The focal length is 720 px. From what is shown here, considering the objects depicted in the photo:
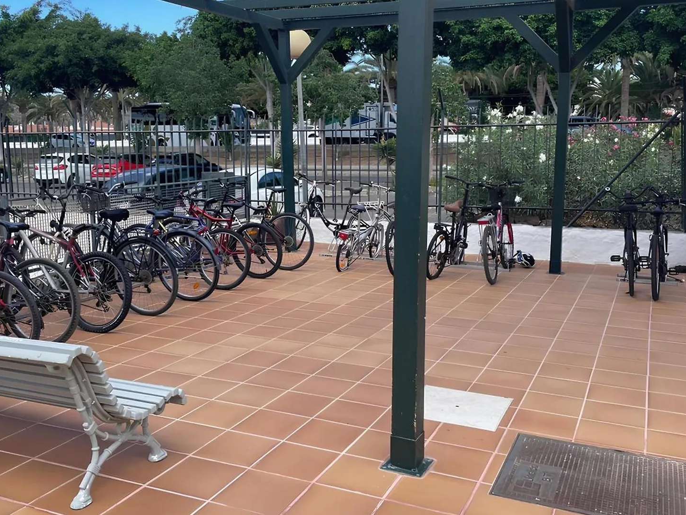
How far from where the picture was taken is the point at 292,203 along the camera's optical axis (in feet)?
32.3

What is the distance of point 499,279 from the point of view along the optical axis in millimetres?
8169

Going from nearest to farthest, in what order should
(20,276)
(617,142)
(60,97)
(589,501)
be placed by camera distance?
(589,501), (20,276), (617,142), (60,97)

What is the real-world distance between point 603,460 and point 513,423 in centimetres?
58

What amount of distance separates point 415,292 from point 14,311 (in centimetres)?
326

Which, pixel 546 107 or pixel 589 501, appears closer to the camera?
pixel 589 501

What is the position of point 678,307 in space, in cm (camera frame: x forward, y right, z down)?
(681, 316, 47)

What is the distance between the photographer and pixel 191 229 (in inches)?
283

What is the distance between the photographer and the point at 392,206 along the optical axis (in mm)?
10127

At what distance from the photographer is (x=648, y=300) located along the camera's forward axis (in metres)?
7.14

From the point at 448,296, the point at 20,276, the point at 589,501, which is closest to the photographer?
the point at 589,501

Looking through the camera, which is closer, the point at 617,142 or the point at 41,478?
the point at 41,478

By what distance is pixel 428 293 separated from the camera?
7393 millimetres

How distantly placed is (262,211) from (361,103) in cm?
2117

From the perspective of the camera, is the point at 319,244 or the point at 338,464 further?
the point at 319,244

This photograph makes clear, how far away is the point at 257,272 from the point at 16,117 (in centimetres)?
5265

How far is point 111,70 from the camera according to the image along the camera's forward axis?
33565 millimetres

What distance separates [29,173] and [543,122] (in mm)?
7453

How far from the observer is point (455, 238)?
832 cm

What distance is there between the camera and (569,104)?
841 centimetres

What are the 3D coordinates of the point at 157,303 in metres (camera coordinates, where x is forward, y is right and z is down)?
(6.50, -1.67, 0.41)

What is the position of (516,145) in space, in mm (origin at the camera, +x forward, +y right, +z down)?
(10194, 2449, -1580)

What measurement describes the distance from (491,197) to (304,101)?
21005 millimetres
